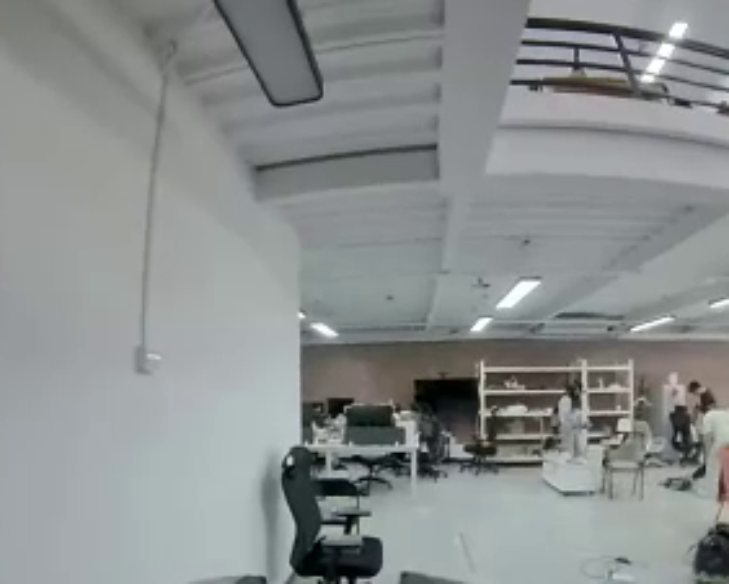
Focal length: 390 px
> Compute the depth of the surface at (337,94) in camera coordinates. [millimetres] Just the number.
1934
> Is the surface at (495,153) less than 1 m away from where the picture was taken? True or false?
False.
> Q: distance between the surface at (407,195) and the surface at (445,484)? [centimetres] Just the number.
385.6
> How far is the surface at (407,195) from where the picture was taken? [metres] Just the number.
2.892
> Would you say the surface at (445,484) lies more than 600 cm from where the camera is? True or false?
False.
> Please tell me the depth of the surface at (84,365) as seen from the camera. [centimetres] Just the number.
96.5
